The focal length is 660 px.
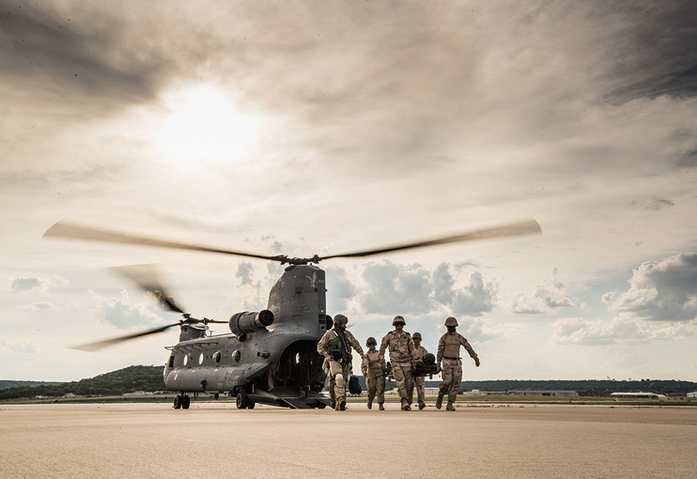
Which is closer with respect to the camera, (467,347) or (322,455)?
(322,455)

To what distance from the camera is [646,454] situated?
18.4ft

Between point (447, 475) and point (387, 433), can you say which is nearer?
point (447, 475)

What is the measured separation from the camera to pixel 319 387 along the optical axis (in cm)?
2231

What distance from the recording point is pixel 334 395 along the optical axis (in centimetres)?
1859

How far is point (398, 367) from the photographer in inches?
690

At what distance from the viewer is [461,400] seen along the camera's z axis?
106 feet

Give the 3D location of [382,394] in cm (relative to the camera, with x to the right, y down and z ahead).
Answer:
(95, 429, 1808)

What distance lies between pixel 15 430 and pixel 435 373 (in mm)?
11055

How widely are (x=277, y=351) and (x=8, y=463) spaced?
15.8 metres

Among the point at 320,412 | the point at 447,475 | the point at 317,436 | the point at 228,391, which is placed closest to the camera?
the point at 447,475

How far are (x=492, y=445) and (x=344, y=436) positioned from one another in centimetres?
200

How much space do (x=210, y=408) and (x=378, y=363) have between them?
10553 millimetres

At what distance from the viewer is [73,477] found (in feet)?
14.5

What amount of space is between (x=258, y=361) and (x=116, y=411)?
459cm

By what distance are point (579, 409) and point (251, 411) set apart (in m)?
8.46

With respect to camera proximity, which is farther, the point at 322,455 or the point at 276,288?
the point at 276,288

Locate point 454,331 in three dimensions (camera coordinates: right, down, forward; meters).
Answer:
(2.81, 2.44, 17.44)

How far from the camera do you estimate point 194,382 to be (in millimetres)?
24906

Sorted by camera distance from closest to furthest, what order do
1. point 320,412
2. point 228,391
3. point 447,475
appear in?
point 447,475
point 320,412
point 228,391

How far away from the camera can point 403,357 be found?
1752 centimetres

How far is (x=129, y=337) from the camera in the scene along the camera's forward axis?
1134 inches

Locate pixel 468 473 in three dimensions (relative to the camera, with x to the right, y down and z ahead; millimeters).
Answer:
(813, 1592, 4449)
